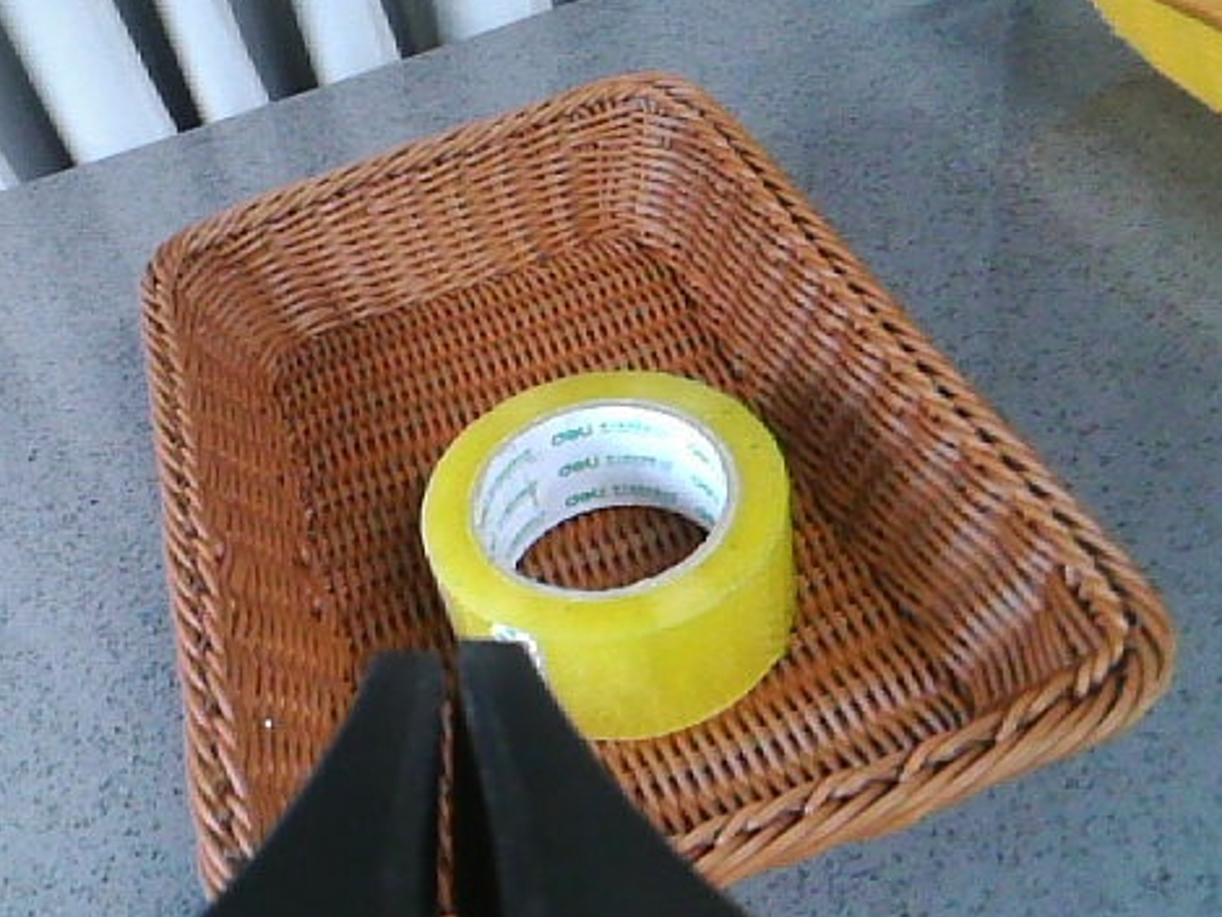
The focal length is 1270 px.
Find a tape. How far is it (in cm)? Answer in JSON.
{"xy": [644, 657], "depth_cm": 34.2}
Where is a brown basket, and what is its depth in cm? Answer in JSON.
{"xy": [597, 227], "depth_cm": 54.5}
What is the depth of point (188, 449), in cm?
42.6
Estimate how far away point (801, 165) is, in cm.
58.2
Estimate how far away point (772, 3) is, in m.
0.686
